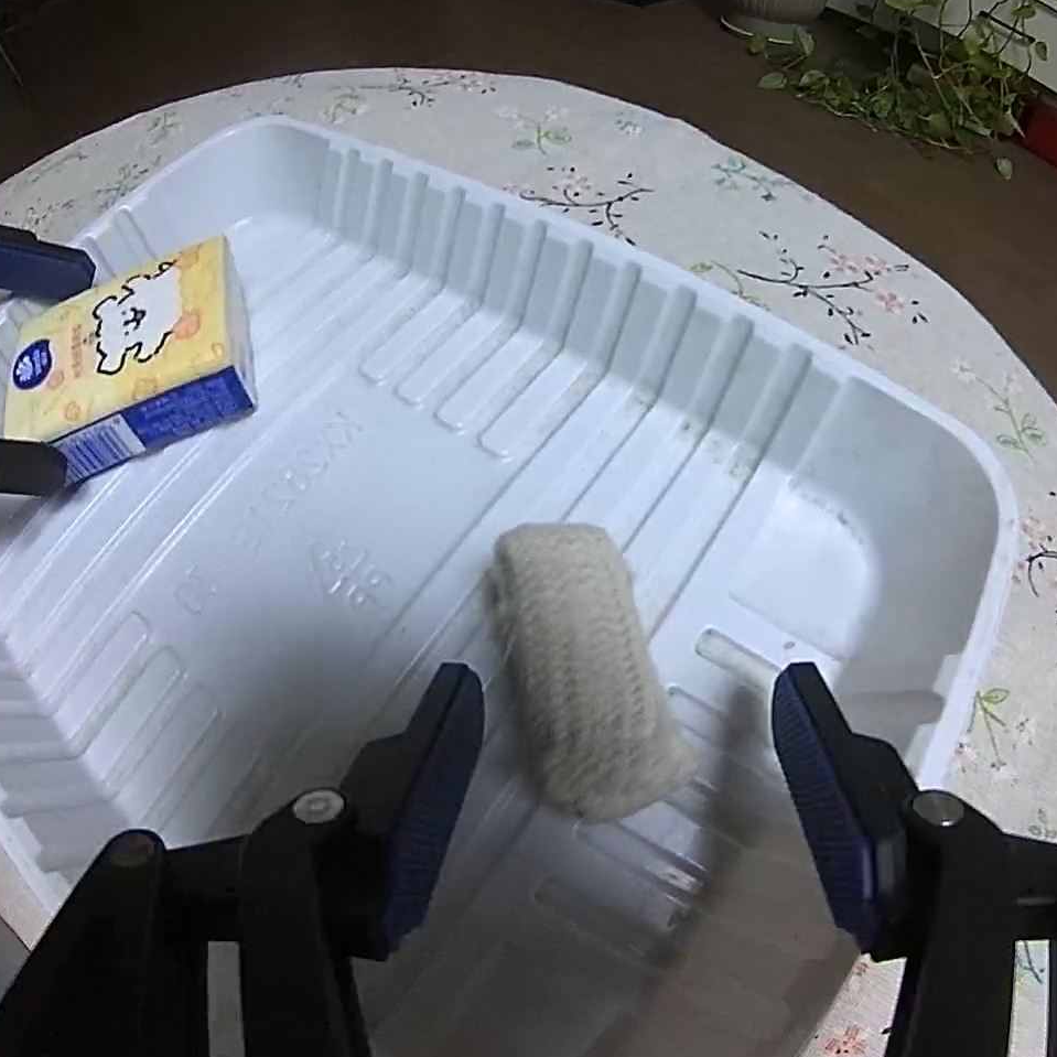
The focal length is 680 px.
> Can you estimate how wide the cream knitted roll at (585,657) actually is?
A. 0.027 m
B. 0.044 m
A. 0.027 m
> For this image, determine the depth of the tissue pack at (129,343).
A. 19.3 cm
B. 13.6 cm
B. 13.6 cm
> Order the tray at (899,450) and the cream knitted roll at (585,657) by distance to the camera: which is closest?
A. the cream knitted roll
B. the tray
A. the cream knitted roll
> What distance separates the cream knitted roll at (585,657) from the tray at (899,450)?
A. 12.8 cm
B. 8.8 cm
B. 8.8 cm
